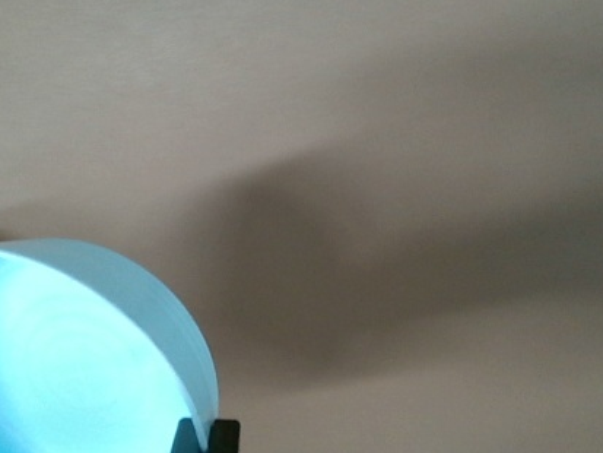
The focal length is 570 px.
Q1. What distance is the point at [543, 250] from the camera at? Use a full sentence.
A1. The depth of the point at [543, 250] is 26.3 cm.

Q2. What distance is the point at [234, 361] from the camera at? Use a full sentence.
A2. The depth of the point at [234, 361] is 30.7 cm.

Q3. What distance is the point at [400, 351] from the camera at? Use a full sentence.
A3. The depth of the point at [400, 351] is 28.9 cm.

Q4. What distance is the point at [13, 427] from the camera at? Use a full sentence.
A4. The depth of the point at [13, 427] is 18.6 cm.

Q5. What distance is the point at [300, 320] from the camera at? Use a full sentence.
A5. The depth of the point at [300, 320] is 29.3 cm.

